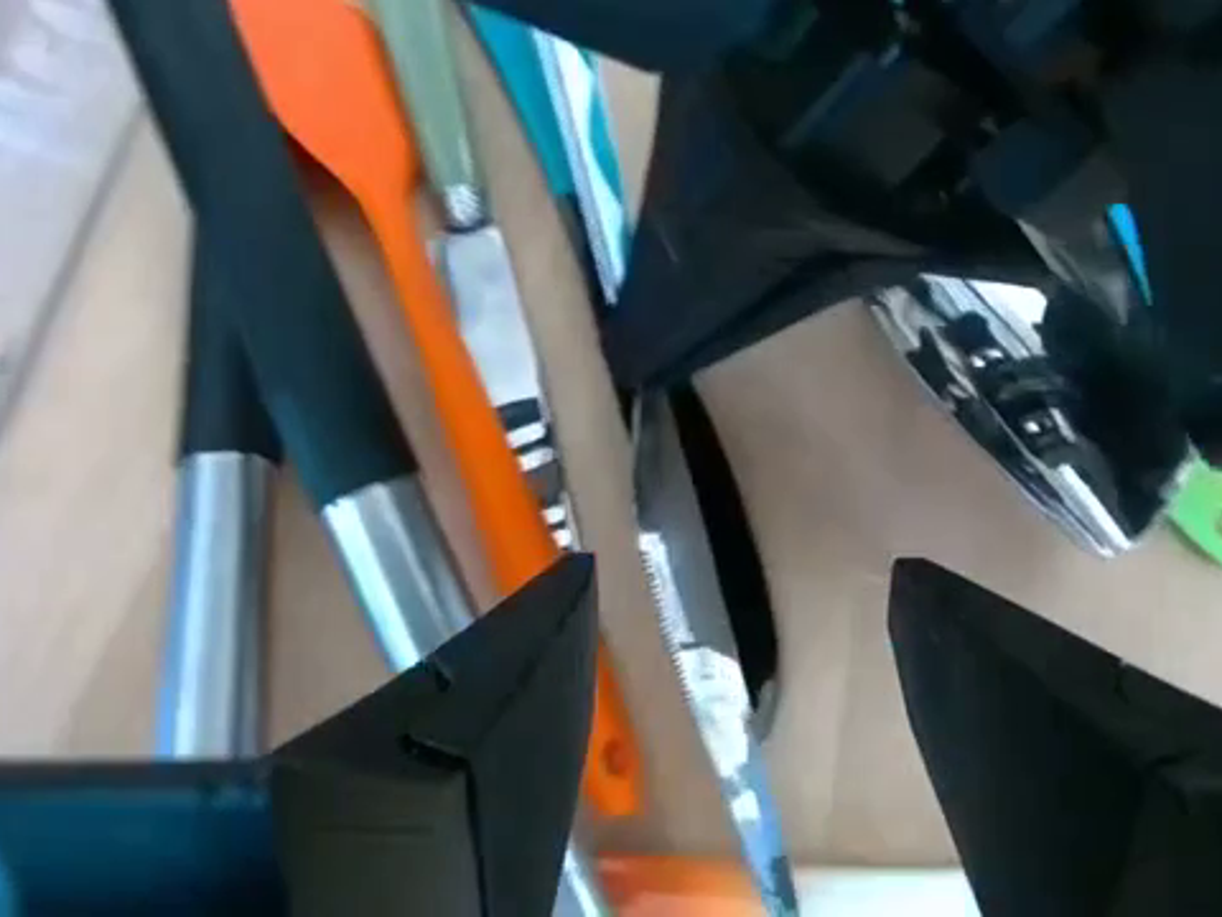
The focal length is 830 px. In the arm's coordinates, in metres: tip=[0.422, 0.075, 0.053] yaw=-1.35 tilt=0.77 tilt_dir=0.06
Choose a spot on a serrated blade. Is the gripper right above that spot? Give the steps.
Serrated blade: pixel (686, 648)
Where the gripper would land: (680, 664)
Offset right in the image ≈ 0.001 m
Offset up in the image ≈ 0.003 m
Image right, in the arm's axes = (cos(yaw), sin(yaw)) = (cos(-1.35), sin(-1.35)) = (0.219, -0.976)
Image up, in the arm's axes = (-sin(yaw), cos(yaw)) = (0.976, 0.219)
Move = offset right * image right + offset up * image up = 0.001 * (0.219, -0.976) + 0.003 * (0.976, 0.219) = (0.003, 0.000) m
New position = tip + move = (0.422, 0.075) + (0.003, 0.000) = (0.425, 0.075) m
Length of the move = sqrt(0.003^2 + 0.000^2) = 0.003 m
Lined up (within 0.02 m)? 0.003 < 0.02, so yes
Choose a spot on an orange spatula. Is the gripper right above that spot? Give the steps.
Orange spatula: pixel (416, 281)
Where the gripper would land: (680, 664)
Offset right in the image ≈ -0.061 m
Offset up in the image ≈ 0.082 m
Image right, in the arm's axes = (cos(yaw), sin(yaw)) = (cos(-1.35), sin(-1.35)) = (0.219, -0.976)
Image up, in the arm's axes = (-sin(yaw), cos(yaw)) = (0.976, 0.219)
Move = offset right * image right + offset up * image up = -0.061 * (0.219, -0.976) + 0.082 * (0.976, 0.219) = (0.067, 0.077) m
New position = tip + move = (0.422, 0.075) + (0.067, 0.077) = (0.489, 0.152) m
Length of the move = sqrt(0.067^2 + 0.077^2) = 0.102 m
Lined up (within 0.02 m)? 0.102 >= 0.02, so no
